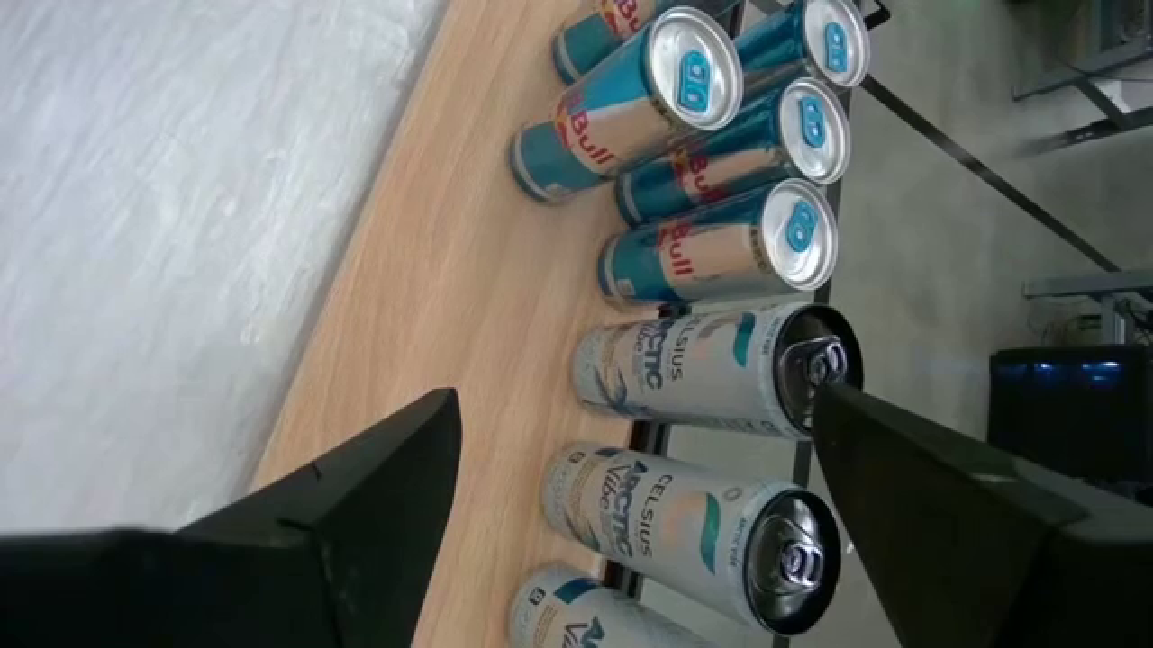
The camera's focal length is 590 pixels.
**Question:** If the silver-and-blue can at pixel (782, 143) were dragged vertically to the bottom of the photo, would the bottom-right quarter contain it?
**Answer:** yes

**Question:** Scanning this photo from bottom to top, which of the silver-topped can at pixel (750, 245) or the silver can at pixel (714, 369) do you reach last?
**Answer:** the silver-topped can

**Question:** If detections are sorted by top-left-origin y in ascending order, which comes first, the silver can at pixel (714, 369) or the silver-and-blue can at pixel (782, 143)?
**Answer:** the silver-and-blue can

